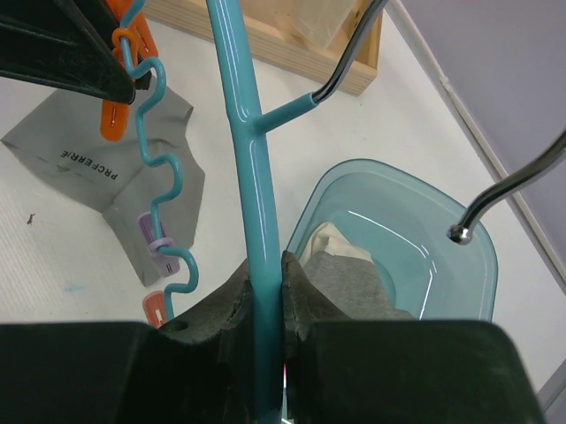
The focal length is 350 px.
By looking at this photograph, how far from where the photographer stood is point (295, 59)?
49.3cm

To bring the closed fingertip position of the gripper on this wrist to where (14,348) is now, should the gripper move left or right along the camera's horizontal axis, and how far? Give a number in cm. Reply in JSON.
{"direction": "left", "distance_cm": 2.1}

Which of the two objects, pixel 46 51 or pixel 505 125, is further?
pixel 505 125

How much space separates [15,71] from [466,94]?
65.9cm

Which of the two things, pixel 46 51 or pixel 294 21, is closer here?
pixel 46 51

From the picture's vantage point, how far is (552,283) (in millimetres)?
572

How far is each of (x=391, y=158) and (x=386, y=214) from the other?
0.371 ft

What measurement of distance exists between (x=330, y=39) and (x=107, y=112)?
310mm

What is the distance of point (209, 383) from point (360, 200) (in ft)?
1.37

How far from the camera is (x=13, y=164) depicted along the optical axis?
371mm

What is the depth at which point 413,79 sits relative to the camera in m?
0.59

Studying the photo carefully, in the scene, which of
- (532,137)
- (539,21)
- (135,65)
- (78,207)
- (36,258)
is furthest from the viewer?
(532,137)

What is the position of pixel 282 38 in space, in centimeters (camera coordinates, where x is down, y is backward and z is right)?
(-23.5, -46.4, -0.3)

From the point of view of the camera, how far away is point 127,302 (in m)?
0.37

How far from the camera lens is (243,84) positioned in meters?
0.11

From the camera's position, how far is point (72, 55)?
0.585 feet

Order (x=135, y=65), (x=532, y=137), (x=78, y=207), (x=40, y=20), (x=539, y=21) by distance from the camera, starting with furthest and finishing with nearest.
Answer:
(x=532, y=137)
(x=539, y=21)
(x=78, y=207)
(x=135, y=65)
(x=40, y=20)

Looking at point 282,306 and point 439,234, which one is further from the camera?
point 439,234

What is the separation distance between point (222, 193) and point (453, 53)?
1.610 feet

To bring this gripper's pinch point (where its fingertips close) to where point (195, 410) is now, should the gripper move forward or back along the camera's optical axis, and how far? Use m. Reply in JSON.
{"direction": "back", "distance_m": 0.101}

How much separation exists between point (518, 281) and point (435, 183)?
206mm

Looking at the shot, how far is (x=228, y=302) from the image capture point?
0.09 meters

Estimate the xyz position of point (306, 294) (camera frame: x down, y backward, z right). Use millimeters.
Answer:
(22, -95, 6)

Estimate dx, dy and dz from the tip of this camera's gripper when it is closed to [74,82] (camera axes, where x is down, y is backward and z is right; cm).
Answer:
(-9.0, -3.7, -10.8)

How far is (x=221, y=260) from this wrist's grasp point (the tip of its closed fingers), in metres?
0.28

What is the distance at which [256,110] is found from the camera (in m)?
0.11

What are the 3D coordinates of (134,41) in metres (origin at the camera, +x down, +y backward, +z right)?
(-0.106, -0.212, -0.092)
